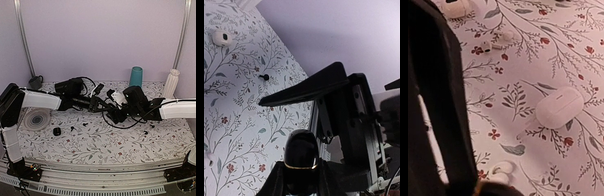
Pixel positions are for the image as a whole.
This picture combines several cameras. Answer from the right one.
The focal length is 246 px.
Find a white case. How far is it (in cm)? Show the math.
Position in the image: (559, 106)
Endpoints: (551, 94), (568, 121)
Size in the image = √((568 - 551)² + (121 - 94)²) = 32 px
True size ≈ 3.8 cm
Distance = focal length × true size / size in the image = 246 × 3.8 / 32 = 29.2 cm
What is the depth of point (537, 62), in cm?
33.3
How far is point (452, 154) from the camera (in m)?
0.080
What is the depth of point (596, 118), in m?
0.299
